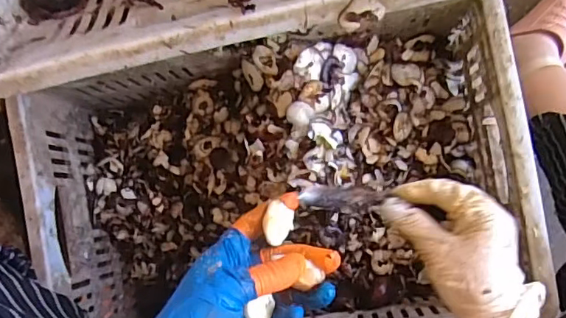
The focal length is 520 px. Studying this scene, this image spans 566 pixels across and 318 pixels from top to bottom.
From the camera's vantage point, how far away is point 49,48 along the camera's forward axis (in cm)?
41.5

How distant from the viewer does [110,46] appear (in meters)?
0.387

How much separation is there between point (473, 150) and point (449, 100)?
0.061 m

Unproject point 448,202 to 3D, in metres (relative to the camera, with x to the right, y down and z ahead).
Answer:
(0.119, 0.032, 0.375)

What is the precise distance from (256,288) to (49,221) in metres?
0.286

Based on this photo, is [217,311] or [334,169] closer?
[217,311]

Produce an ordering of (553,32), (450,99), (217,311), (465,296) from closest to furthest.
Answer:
(217,311), (465,296), (450,99), (553,32)

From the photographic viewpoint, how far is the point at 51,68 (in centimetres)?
39.2

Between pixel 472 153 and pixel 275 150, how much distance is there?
21.7 centimetres

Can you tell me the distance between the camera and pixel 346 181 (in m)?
0.521

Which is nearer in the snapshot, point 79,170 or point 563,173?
point 563,173

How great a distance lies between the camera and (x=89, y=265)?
0.570 meters

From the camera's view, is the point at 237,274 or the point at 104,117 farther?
the point at 104,117

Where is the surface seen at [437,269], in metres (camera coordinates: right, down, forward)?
(0.109, 0.079, 0.365)

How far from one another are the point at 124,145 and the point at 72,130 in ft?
0.196

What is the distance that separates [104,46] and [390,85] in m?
0.297

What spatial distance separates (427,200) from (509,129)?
0.134 m

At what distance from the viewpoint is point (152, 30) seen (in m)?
0.394

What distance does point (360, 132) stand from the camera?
1.788ft

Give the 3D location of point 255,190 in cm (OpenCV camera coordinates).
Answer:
(-2.8, 3.3, 53.3)

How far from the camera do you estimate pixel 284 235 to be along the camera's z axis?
0.372m

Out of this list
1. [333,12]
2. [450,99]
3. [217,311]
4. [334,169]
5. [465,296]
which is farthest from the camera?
[450,99]

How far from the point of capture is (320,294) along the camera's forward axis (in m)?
0.343
